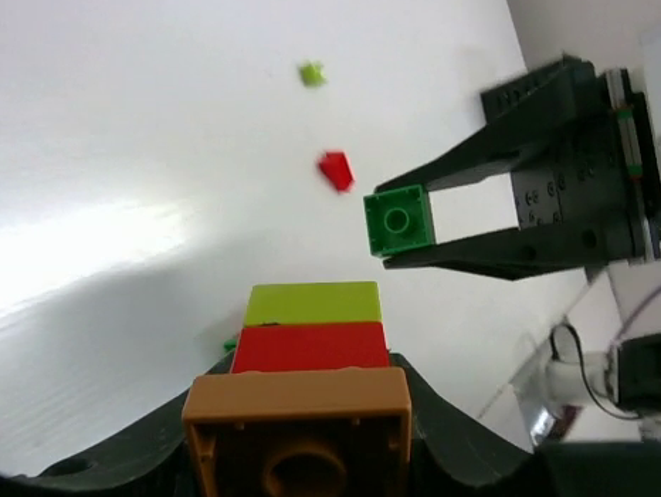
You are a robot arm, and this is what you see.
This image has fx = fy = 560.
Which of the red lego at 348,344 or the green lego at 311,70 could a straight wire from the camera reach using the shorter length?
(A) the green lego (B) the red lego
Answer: (B)
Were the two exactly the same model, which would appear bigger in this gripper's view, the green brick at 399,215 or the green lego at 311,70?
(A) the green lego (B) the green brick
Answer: (B)
